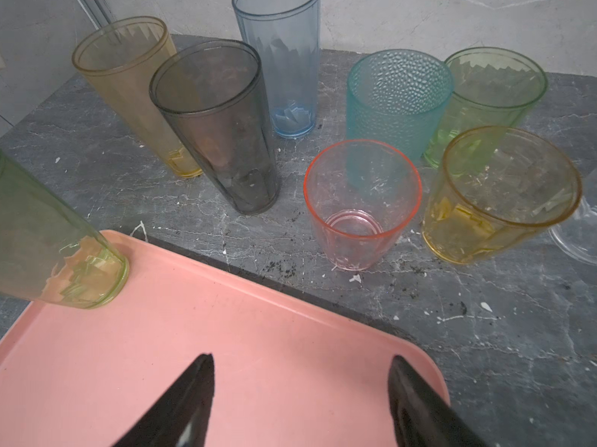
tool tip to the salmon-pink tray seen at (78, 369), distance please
251 mm.
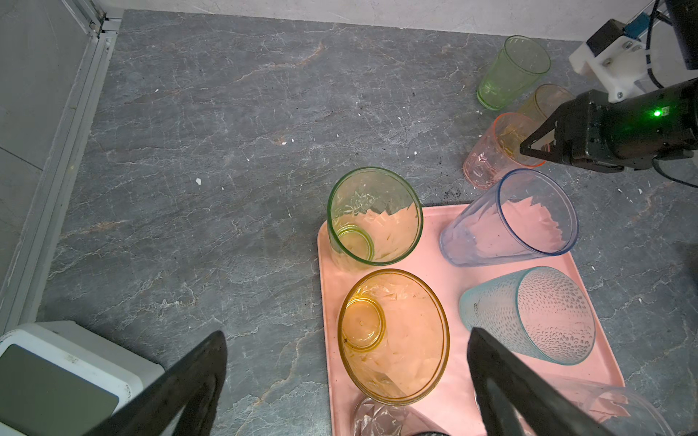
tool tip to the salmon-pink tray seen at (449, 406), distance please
285 mm.
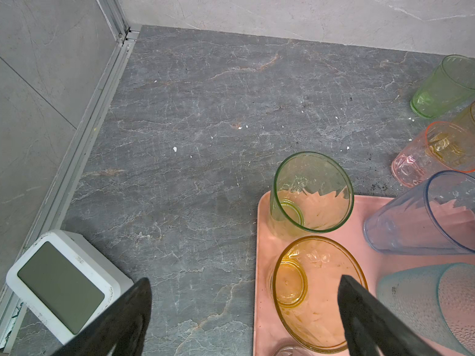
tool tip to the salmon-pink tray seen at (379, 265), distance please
321 mm.
